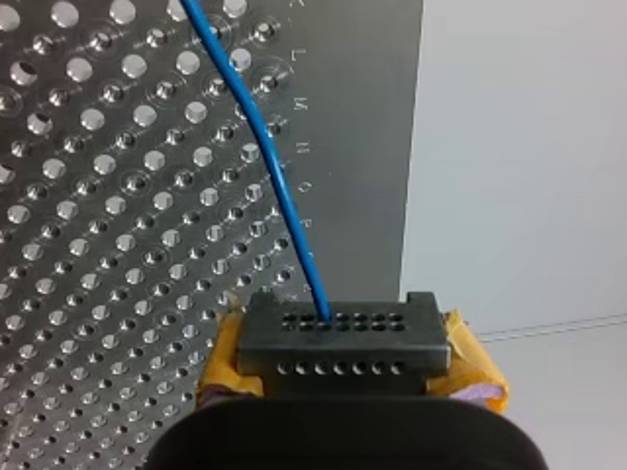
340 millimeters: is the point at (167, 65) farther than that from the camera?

No

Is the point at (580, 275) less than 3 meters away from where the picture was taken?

Yes

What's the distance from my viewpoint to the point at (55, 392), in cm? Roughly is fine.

32

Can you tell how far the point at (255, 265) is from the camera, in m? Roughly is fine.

0.29

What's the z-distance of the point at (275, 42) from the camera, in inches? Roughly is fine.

9

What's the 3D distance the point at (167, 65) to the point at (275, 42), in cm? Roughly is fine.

4

